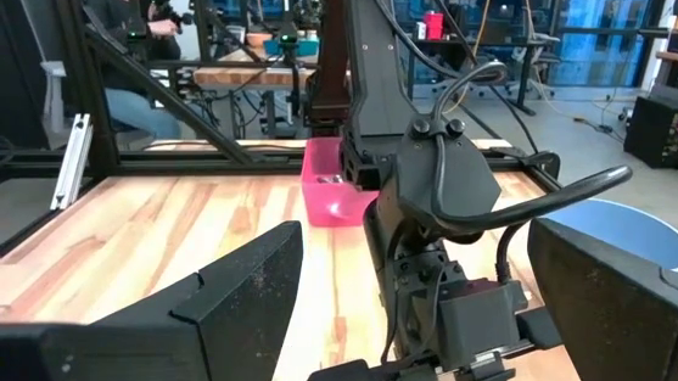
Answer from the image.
Q: Looking at the image, how far left or right of the fingertips is the pink bin @ (336, 205)? No need to be exact.
A: Left by 3 inches.
Q: if the hand moves 30 inches straight ahead, does it still fall short of the pink bin @ (336, 205)
A: No.
